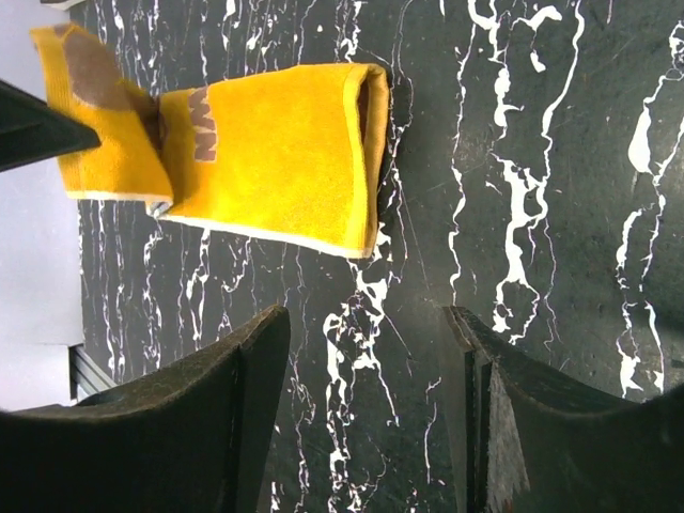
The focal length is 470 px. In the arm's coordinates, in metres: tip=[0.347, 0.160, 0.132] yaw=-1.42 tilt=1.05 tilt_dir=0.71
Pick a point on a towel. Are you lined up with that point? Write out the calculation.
Towel: pixel (250, 152)
Where the gripper would land if lowered vertically: (524, 285)
Error right in the picture ≈ -0.213 m
Error up in the picture ≈ 0.090 m
Picture right, in the arm's axes = (cos(yaw), sin(yaw)) = (cos(-1.42), sin(-1.42)) = (0.150, -0.989)
Picture up, in the arm's axes = (-sin(yaw), cos(yaw)) = (0.989, 0.150)
Move = error right × picture right + error up × picture up = -0.213 × (0.150, -0.989) + 0.090 × (0.989, 0.150) = (0.057, 0.224) m
Goal = tip + move = (0.347, 0.160) + (0.057, 0.224) = (0.404, 0.384) m
Distance to move = √(0.057² + 0.224²) = 0.231 m
Lined up (within 0.02 m)? 0.231 ≥ 0.02, so no
